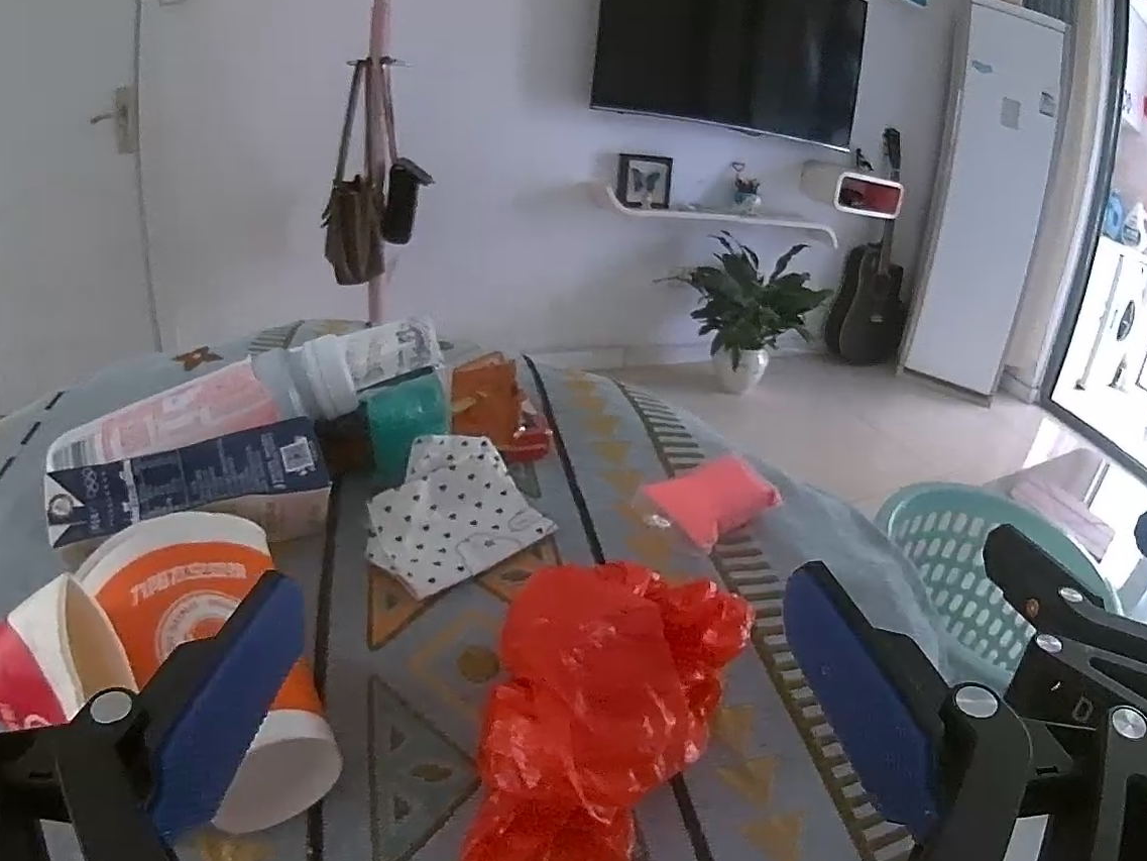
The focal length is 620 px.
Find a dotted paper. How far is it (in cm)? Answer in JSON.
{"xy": [452, 515], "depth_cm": 29.8}
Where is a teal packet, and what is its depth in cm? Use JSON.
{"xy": [402, 424], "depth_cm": 30.5}
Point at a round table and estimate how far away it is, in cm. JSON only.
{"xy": [760, 757], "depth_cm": 21.4}
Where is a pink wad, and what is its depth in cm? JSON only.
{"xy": [709, 497], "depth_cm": 34.2}
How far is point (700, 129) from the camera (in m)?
1.86
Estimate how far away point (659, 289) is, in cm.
209.9
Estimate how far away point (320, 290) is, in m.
1.75
